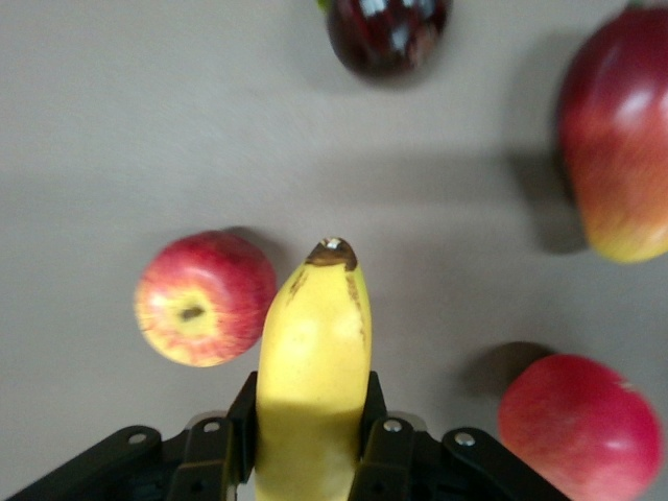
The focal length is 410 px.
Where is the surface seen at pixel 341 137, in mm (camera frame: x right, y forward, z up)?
(3, 239, 69)

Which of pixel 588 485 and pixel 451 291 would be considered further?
pixel 451 291

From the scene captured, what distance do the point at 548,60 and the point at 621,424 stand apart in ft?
0.63

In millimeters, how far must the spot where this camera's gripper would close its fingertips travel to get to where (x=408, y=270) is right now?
116

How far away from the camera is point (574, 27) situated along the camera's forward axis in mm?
216

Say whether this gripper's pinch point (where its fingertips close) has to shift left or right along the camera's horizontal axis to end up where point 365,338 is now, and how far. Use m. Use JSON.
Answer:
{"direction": "right", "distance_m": 0.019}

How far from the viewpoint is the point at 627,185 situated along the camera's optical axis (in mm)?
188

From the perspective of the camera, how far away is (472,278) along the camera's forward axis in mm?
250

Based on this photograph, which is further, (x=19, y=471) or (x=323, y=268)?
(x=19, y=471)

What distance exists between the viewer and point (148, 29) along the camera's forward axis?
0.766 ft

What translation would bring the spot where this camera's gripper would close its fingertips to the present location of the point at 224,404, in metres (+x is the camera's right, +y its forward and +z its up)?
(-0.069, 0.120, -0.043)

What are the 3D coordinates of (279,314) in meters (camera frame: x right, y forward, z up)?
(-0.019, 0.129, -0.019)

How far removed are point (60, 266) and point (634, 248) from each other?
344 millimetres

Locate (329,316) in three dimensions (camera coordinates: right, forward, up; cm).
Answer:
(-0.2, 12.4, -1.9)

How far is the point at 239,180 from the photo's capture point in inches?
9.80

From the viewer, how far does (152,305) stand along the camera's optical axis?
0.20m

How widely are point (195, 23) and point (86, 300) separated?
0.19m

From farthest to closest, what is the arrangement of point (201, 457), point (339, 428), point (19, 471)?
point (19, 471)
point (339, 428)
point (201, 457)

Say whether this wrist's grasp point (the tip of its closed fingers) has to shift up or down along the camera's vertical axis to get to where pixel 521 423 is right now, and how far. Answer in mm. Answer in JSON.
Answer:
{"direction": "down", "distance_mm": 31}

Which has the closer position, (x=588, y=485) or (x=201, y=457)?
(x=201, y=457)

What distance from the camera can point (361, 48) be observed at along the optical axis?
7.39 inches

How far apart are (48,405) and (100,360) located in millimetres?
60

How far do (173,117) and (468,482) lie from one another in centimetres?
24.0

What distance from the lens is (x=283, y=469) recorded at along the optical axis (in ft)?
0.42

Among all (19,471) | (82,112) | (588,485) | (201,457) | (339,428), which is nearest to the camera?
(201,457)

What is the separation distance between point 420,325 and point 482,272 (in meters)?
0.05

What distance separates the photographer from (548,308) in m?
0.25
